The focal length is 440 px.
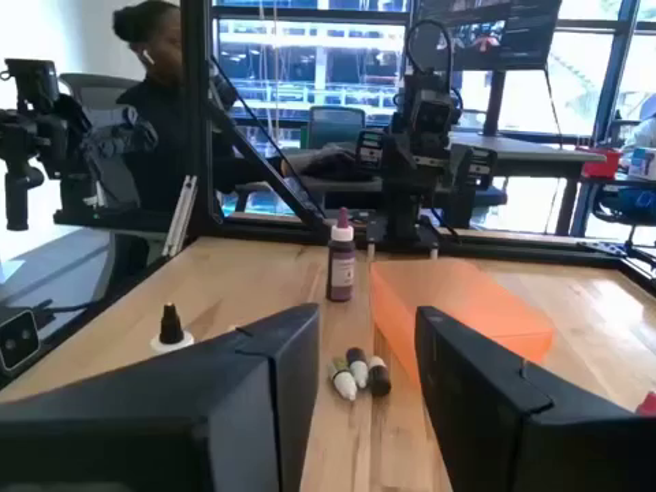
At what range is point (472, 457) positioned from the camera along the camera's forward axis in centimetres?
7.4

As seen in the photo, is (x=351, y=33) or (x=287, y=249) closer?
(x=287, y=249)

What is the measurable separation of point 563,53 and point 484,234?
3094 mm

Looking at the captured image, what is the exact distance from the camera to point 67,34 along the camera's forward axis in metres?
2.902

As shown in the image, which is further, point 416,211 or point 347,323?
point 416,211

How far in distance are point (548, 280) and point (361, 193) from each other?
0.453 meters

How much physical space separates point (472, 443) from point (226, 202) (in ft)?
2.735

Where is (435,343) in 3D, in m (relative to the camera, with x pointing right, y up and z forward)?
(0.021, -0.020, 0.089)

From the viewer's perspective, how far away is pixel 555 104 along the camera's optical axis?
3.317 m

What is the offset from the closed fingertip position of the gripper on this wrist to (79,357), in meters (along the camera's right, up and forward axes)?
(-0.252, -0.089, 0.321)

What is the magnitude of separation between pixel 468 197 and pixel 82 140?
2.724 ft

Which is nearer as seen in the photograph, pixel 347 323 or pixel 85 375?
pixel 85 375

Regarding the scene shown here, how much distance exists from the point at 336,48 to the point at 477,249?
2997 millimetres

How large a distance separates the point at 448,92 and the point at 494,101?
977mm

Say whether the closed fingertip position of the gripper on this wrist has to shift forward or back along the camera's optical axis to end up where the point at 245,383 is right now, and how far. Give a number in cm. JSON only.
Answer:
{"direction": "back", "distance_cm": 5.0}

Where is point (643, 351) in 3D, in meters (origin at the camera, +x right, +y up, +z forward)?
(0.351, -0.118, 0.488)

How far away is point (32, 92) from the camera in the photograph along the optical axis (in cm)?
74.9

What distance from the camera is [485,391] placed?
6.8 cm

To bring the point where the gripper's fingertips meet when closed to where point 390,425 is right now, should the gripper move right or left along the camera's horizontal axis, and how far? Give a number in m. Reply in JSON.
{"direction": "right", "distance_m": 0.039}

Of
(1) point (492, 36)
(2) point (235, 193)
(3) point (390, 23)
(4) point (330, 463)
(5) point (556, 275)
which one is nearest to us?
(4) point (330, 463)

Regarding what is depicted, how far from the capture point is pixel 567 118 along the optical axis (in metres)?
3.348

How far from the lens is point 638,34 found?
123.73 inches

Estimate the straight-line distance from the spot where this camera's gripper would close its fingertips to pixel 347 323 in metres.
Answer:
0.420

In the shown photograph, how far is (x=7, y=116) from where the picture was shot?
2.168 feet

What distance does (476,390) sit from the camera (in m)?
0.071

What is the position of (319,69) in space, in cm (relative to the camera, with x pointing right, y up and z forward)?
(-6.7, 135.5, 340.4)

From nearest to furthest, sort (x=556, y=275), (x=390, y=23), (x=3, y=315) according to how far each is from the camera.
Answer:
(x=3, y=315) → (x=556, y=275) → (x=390, y=23)
